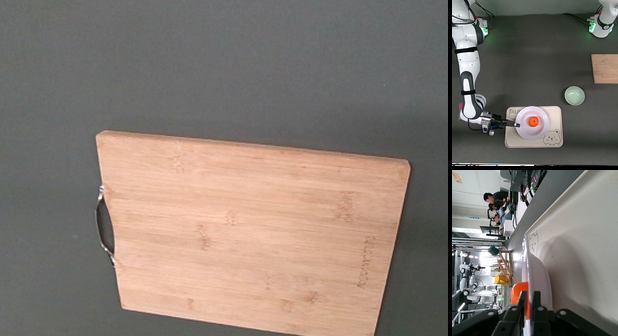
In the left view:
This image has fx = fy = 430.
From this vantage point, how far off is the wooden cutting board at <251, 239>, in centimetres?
48.8cm
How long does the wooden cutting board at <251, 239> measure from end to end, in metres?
0.352m
